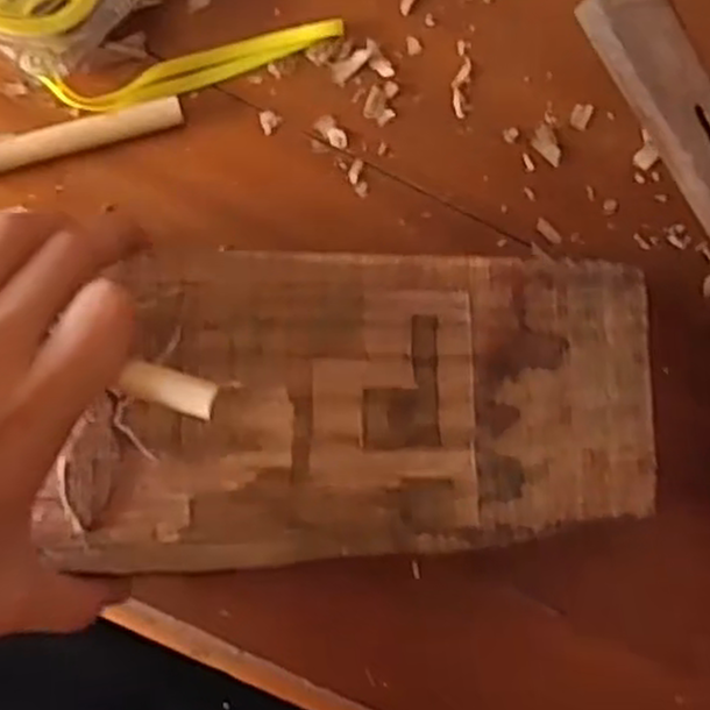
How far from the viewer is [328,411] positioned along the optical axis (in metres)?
0.32

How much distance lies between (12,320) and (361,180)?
15.9 centimetres

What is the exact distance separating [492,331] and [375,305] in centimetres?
4.6

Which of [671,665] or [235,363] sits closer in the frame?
[235,363]

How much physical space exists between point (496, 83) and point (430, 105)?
3.2 cm

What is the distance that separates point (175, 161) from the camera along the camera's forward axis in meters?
0.36

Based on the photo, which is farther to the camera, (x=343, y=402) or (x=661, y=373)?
(x=661, y=373)

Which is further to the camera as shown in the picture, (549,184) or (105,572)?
(549,184)

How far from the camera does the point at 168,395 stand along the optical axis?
0.27 meters

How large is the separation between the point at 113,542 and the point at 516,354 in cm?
15.9

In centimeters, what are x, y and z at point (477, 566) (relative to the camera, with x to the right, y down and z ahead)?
(5.1, 8.6, 36.1)

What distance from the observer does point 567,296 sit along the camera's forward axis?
329mm

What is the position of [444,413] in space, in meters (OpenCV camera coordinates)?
(0.034, 0.021, 0.323)

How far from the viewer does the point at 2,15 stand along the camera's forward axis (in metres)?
0.32

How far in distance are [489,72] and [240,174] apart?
118mm

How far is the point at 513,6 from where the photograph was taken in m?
0.37

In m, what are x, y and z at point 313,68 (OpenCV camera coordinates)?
(-0.017, -0.124, 0.362)

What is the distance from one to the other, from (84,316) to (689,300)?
0.25 meters

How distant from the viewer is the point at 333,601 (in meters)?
0.36

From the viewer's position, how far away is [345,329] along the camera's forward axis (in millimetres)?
320

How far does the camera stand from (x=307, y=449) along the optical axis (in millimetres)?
317
